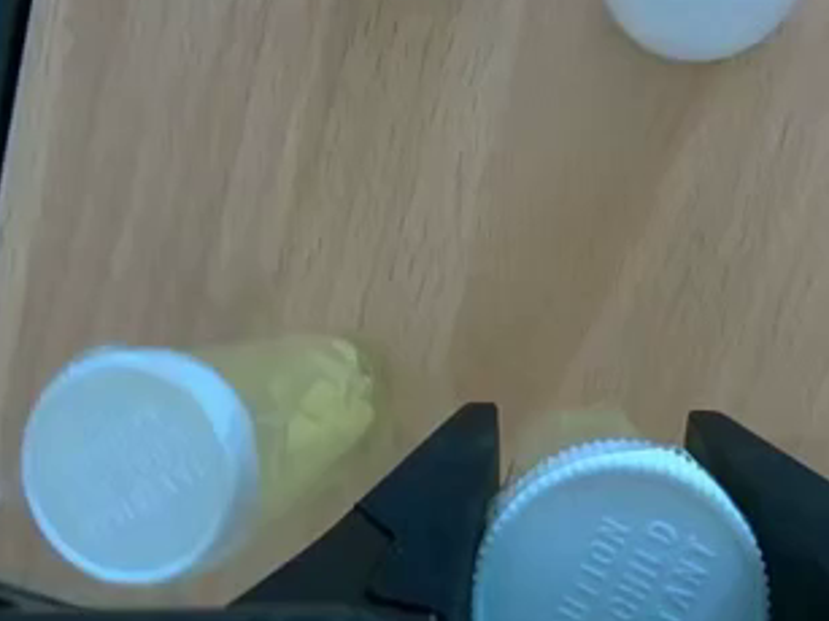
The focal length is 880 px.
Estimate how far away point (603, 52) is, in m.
0.14
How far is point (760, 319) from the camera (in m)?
0.14
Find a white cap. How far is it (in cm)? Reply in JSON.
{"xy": [141, 441], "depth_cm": 9.7}
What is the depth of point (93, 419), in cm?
9.7
